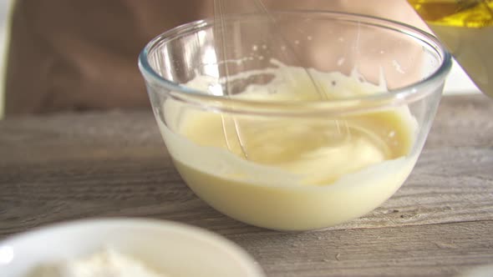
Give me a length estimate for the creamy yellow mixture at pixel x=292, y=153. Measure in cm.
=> 16.5
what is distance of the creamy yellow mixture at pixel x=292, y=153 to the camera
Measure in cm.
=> 56.9
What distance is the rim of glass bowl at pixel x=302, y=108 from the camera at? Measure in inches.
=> 19.7
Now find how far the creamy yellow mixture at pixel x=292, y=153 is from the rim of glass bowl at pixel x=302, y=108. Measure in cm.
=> 7.4
